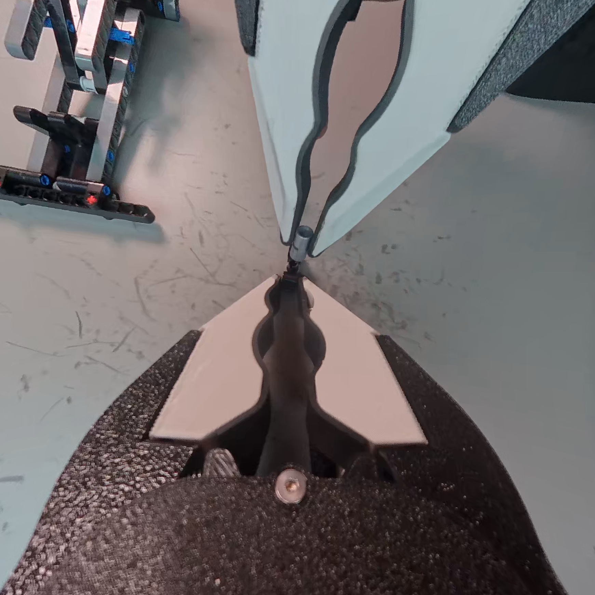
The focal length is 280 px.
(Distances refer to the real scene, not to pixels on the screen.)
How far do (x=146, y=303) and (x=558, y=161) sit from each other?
0.276 m

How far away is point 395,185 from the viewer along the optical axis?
9.8 centimetres

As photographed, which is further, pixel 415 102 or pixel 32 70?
pixel 32 70

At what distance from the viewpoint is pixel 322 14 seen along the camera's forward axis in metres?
0.075

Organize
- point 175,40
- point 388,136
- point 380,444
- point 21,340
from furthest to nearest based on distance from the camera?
1. point 175,40
2. point 21,340
3. point 388,136
4. point 380,444

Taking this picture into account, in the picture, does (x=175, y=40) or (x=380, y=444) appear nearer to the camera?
(x=380, y=444)

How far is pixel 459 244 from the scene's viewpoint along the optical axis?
171mm

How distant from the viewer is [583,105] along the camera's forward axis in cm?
20.7

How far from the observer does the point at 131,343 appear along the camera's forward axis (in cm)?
13.9

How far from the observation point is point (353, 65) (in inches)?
7.87

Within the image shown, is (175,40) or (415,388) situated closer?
(415,388)

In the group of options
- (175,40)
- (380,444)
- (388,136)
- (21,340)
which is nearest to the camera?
(380,444)

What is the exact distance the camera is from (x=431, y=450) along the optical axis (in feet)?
0.201

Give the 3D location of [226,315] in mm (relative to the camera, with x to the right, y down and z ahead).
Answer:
(-27, 7, 104)

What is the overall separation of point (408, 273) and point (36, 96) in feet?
0.828

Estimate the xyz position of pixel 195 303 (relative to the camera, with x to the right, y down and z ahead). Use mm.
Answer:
(-56, 4, 148)

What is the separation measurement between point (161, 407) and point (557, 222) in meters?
0.240

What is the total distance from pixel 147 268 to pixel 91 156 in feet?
0.240

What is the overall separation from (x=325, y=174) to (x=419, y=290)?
91mm

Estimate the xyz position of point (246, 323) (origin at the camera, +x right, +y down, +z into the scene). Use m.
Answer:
(-0.019, 0.010, 0.100)

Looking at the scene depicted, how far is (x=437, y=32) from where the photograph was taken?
0.072 meters

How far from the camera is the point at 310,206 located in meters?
0.169

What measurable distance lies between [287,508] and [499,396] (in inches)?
5.85
